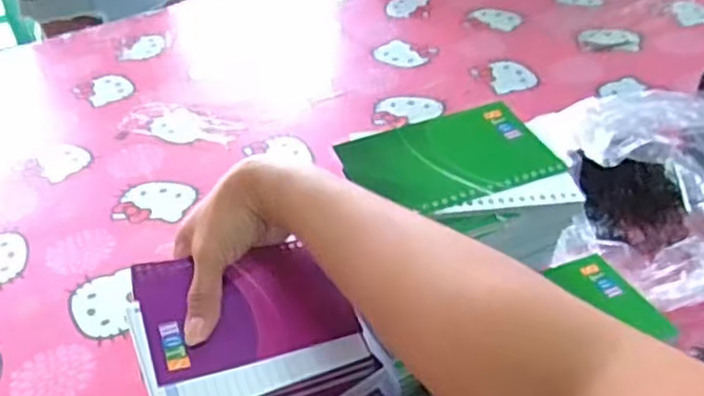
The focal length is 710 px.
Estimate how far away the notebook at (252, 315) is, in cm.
44.6
